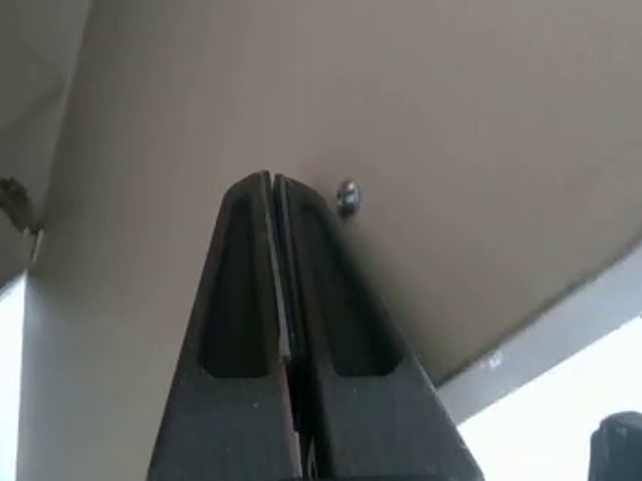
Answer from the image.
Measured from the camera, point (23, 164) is 53 centimetres away.
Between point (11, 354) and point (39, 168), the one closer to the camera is point (39, 168).
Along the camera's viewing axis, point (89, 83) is 43 centimetres out.
